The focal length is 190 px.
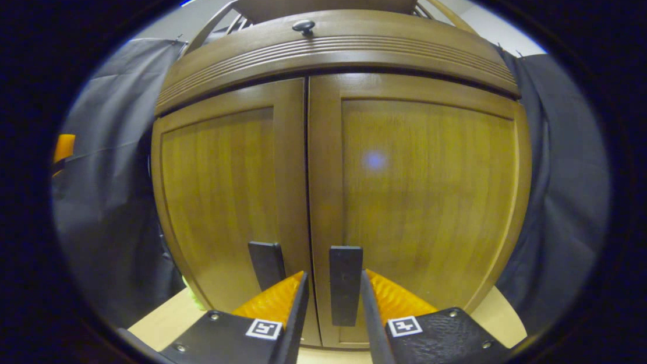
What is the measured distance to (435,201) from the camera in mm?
149

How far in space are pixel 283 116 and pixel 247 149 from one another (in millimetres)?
51

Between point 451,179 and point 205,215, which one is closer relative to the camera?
point 451,179

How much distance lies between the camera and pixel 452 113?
13.3 centimetres

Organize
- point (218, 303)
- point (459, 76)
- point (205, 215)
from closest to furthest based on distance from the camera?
point (459, 76) → point (205, 215) → point (218, 303)

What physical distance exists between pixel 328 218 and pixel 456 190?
12.7 centimetres

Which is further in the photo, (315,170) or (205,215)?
(205,215)

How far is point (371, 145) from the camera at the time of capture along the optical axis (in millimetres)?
153

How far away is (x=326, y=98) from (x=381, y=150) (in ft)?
0.234

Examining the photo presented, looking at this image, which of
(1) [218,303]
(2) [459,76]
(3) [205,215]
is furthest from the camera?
(1) [218,303]

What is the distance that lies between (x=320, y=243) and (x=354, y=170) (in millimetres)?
85

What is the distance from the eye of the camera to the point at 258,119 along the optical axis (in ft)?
0.542

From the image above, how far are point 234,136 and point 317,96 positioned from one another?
0.093 meters

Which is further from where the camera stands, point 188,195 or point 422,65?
point 188,195

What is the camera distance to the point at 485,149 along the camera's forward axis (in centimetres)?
13.1

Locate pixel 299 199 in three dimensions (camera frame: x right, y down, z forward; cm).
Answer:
(-2.2, 1.8, 17.0)

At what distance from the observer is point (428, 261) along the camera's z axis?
15.9 centimetres

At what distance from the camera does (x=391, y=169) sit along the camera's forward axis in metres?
0.153

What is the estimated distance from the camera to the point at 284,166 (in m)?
0.168

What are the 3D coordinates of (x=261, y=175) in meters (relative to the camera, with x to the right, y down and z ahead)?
(-0.060, -0.008, 0.173)

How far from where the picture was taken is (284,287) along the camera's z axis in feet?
0.363

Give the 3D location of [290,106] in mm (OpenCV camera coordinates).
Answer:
(-31, -79, 159)

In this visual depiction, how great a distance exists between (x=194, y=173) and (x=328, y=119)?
0.168m
